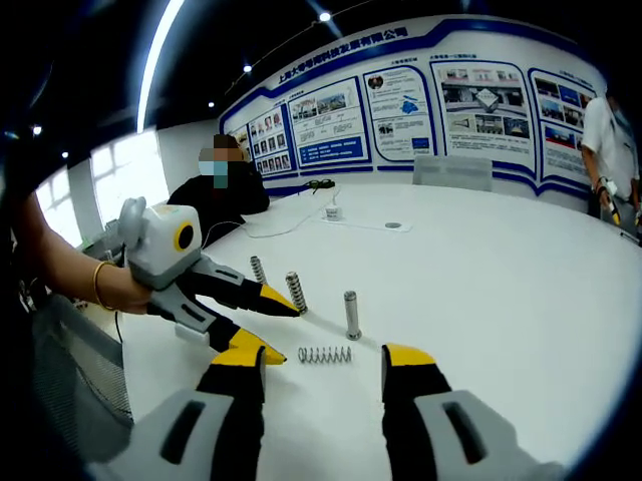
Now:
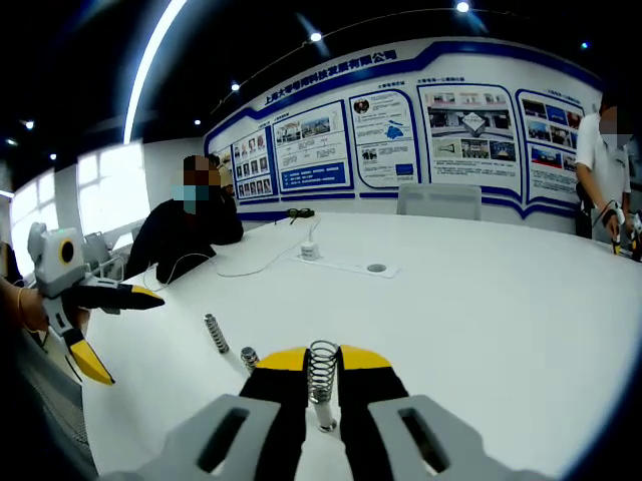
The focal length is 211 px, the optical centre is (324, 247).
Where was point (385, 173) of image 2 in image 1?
[402, 147]
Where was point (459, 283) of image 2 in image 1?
[465, 238]
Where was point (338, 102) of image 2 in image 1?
[352, 79]
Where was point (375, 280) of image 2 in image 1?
[392, 235]
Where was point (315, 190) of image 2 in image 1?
[334, 164]
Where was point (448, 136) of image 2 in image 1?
[463, 111]
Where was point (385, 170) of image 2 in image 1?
[402, 144]
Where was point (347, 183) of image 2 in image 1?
[365, 157]
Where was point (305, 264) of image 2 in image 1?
[329, 224]
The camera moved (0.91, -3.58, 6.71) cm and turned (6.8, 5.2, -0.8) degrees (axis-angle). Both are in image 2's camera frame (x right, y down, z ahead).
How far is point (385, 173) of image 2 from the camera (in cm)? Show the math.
Same point in image 1: (402, 147)
Lens distortion: too large to triangulate
Depth ≈ 202.8 cm
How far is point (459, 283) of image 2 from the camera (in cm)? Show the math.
Same point in image 1: (465, 238)
Lens distortion: too large to triangulate
Depth ≈ 32.8 cm
